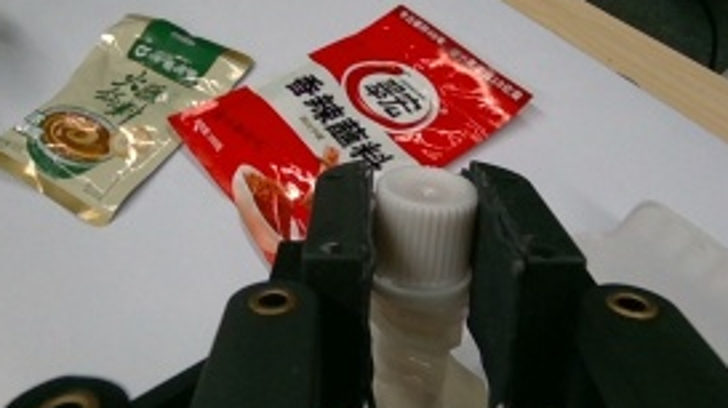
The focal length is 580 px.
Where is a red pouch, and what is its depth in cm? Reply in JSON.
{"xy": [393, 102], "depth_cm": 44.6}
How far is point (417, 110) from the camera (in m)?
0.441
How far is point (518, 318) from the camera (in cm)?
7.4
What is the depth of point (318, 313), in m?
0.068
